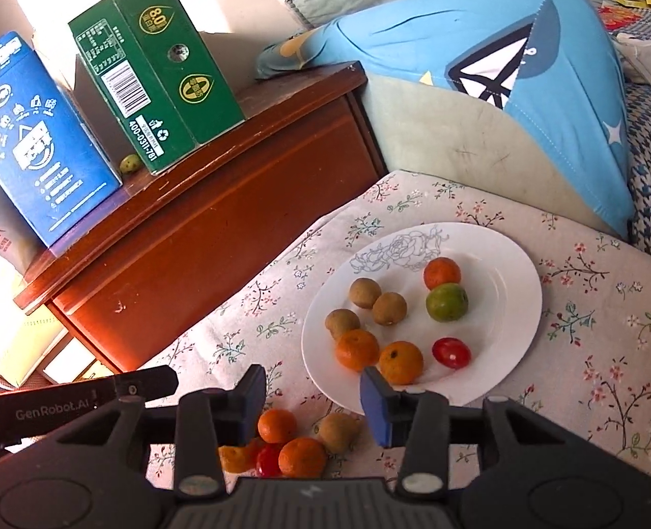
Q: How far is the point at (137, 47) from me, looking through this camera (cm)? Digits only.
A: 29.0
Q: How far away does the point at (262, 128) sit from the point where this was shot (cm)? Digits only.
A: 39.0
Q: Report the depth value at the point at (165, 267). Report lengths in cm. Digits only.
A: 40.6
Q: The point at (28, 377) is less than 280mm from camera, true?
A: nope
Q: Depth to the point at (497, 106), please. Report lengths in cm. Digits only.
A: 28.5
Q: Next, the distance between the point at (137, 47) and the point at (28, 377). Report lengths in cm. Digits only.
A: 48.3
